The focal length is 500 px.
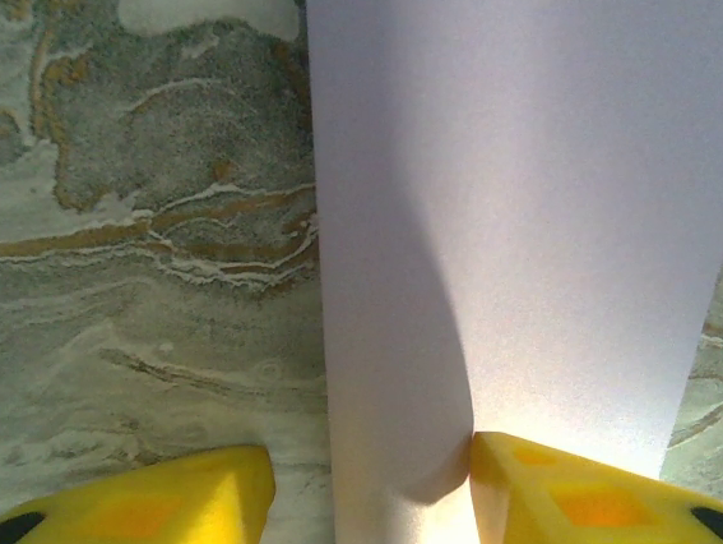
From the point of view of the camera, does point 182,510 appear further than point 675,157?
No

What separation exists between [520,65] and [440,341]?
0.157 feet

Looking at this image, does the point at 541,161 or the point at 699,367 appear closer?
the point at 541,161

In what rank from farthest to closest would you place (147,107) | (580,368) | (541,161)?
(580,368)
(541,161)
(147,107)

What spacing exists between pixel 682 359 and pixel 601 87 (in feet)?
0.235

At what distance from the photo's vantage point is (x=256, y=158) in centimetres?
7.0

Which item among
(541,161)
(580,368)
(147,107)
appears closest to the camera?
(147,107)

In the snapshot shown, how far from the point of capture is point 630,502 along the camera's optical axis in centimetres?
6.7

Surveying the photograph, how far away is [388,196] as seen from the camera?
78 millimetres

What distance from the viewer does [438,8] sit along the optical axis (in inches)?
2.73

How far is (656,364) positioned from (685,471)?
47 millimetres

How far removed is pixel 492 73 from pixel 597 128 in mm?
23

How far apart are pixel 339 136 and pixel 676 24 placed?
2.36 inches

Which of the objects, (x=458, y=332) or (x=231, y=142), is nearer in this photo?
(x=231, y=142)

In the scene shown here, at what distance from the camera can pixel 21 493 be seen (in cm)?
7.7

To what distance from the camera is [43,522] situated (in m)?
0.061

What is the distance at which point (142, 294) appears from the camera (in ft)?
0.235

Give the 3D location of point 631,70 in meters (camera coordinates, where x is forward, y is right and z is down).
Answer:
(0.083, 0.045, -0.033)

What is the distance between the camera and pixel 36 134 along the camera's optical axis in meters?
0.060

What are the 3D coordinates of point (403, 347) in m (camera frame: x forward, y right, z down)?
(0.090, 0.007, 0.014)

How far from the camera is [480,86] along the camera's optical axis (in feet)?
0.248

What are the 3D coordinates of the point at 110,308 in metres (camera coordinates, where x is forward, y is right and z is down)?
(0.071, -0.036, 0.005)
